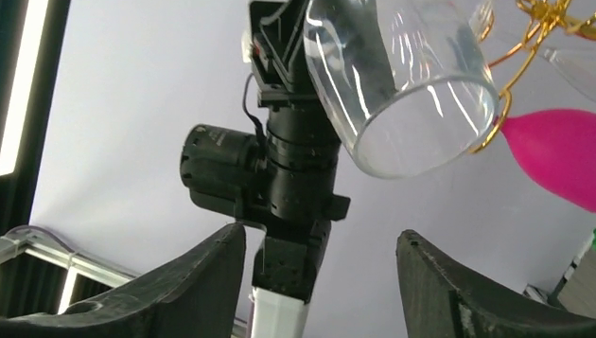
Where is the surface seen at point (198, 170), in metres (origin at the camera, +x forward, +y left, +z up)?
(0.331, 0.078, -0.002)

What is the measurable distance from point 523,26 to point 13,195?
103.47 inches

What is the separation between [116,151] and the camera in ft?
2.48

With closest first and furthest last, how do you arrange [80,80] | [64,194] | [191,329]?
[191,329] < [80,80] < [64,194]

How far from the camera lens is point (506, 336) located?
0.06m

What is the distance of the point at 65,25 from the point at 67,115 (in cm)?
14.9

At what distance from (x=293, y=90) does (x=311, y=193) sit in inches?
3.46

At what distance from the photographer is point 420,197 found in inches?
27.52

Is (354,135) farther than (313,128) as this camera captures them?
No

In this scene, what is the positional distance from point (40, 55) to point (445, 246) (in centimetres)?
220.1

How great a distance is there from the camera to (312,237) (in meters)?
0.34

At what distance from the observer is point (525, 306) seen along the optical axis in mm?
75

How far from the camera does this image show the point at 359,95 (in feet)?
0.47

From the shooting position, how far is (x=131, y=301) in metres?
0.08

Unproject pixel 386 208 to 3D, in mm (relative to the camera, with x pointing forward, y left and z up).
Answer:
(712, -157, -70)

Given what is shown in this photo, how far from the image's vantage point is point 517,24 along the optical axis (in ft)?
2.04

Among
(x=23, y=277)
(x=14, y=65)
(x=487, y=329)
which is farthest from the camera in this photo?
(x=23, y=277)

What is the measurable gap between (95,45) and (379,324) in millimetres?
708

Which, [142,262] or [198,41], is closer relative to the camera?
[198,41]

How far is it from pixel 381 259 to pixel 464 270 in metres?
0.66

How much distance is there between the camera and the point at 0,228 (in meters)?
2.37

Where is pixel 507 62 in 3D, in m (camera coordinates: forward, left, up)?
(0.630, -0.331, 0.169)

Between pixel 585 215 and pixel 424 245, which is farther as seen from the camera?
pixel 585 215
